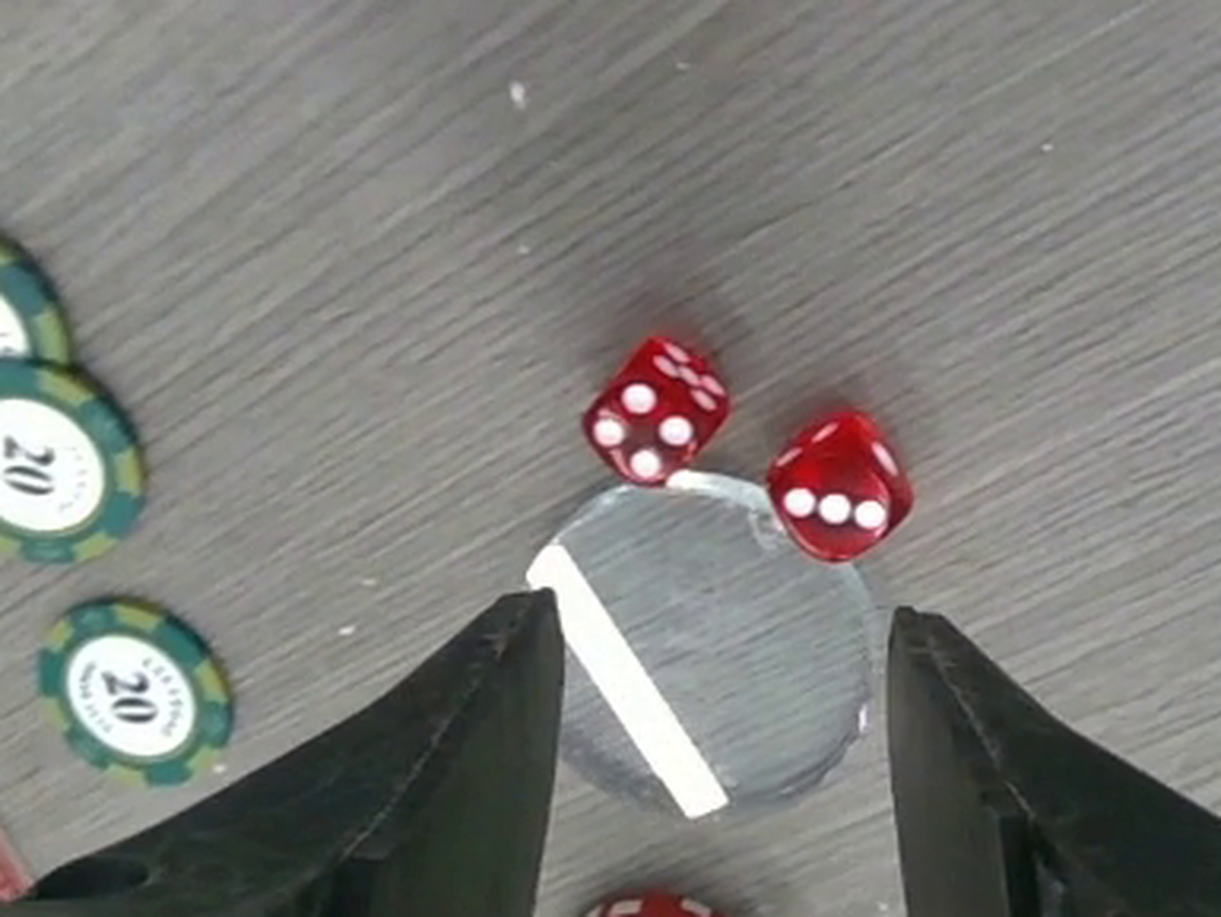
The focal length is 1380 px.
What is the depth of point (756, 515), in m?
0.226
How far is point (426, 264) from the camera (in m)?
0.226
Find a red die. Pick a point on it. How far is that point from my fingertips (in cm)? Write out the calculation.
Where the fingertips would meet: at (715, 642), depth ≈ 14.9 cm
Red die: at (832, 480), depth ≈ 21.0 cm
Ahead = object depth − fingertip depth = 21.0 − 14.9 = 6.1 cm
Right of the fingertips ≈ 1.7 cm
Down from the fingertips ≈ -1.8 cm
Straight-line distance = √(ahead² + right² + down²) = √(6.1² + 1.7² + (-1.8)²) = 6.6 cm
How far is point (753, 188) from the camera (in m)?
0.213
